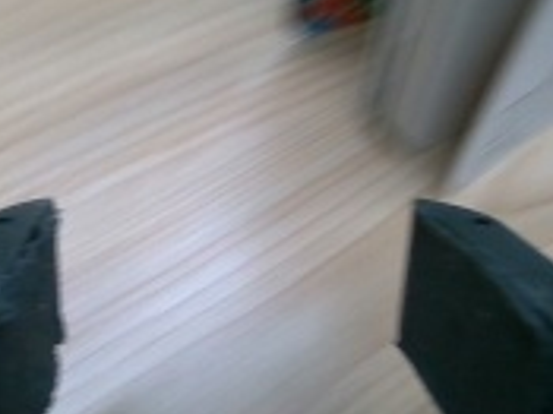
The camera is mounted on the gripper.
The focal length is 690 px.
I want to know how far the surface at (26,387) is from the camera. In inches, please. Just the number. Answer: 3.0
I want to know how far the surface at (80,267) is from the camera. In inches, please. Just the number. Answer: 5.3
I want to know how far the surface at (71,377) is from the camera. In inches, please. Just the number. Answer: 4.7
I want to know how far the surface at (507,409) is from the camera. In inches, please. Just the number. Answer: 3.0
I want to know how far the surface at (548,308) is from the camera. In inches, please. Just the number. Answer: 2.9
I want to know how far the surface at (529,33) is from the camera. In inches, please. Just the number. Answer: 5.4
